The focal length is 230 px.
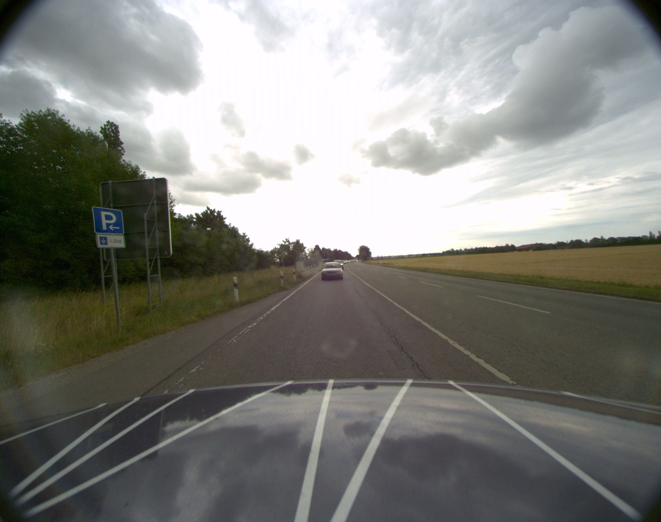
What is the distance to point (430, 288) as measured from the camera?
39.7 ft

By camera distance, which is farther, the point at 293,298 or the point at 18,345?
the point at 293,298

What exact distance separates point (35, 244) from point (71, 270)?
7.62ft

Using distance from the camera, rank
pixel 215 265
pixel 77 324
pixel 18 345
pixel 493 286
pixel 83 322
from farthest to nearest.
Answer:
pixel 215 265 → pixel 493 286 → pixel 83 322 → pixel 77 324 → pixel 18 345

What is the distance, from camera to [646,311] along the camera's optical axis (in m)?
6.44

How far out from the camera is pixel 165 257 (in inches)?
333

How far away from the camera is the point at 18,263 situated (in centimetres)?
1053

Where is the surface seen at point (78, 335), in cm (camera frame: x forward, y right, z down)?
(537, -585, 167)

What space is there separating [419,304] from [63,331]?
32.7 feet

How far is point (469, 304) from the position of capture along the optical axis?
7.97m

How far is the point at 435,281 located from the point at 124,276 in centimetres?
2151

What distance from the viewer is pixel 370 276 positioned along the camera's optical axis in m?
22.4

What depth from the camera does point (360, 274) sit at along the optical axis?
25.7 metres

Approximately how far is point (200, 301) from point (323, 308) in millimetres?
4920

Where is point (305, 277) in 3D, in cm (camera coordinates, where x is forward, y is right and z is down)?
(2280, -260, 136)

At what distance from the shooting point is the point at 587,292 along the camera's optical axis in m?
9.03

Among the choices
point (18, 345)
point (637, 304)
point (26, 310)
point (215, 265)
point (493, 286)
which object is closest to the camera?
point (18, 345)

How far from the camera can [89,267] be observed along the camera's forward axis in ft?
45.6

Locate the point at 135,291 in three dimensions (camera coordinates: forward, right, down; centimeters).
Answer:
(1289, -1089, 155)

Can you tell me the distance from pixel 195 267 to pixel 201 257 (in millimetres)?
1370

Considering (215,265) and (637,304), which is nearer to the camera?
(637,304)

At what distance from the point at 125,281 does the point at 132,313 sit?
40.1 ft

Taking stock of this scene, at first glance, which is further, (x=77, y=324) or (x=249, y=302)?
(x=249, y=302)
